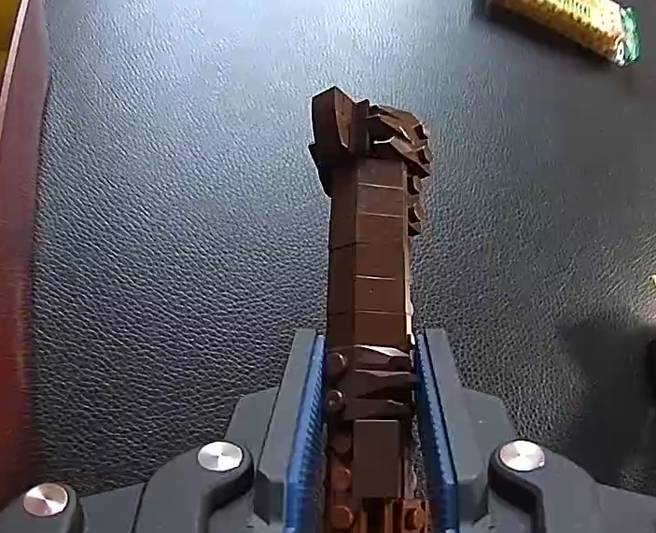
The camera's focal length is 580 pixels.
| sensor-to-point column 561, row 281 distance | 21.5 centimetres |
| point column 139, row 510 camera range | 7.1 centimetres |
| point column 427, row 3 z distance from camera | 29.1 centimetres |
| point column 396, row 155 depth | 13.6 centimetres |
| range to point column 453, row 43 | 27.7 centimetres |
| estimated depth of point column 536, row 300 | 20.9 centimetres |
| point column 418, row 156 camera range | 14.1 centimetres |
